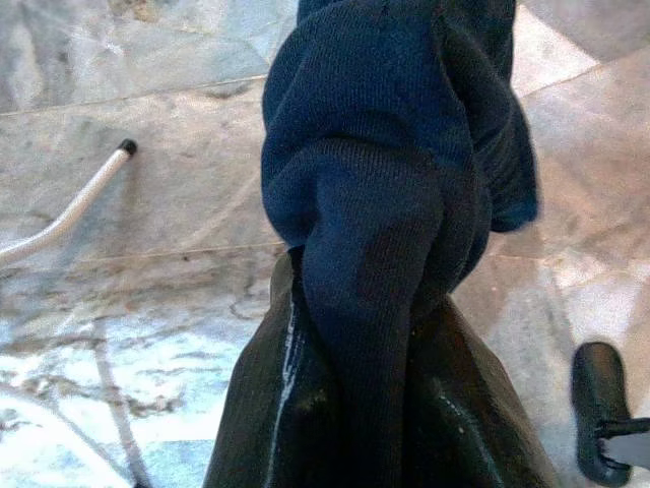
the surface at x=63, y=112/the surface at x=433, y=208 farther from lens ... the surface at x=63, y=112
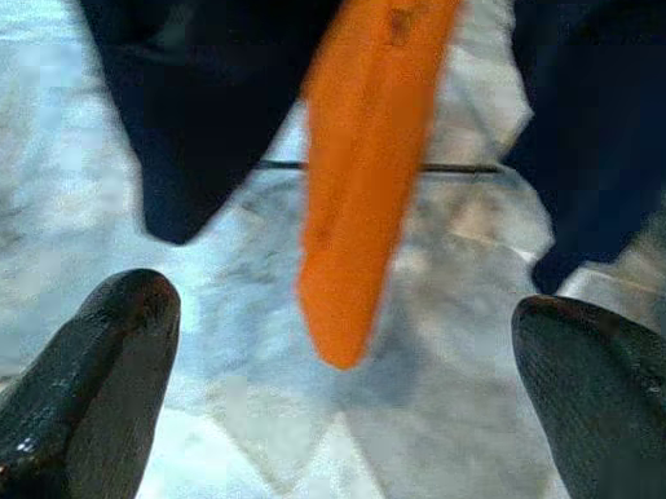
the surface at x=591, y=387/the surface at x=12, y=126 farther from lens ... the surface at x=12, y=126
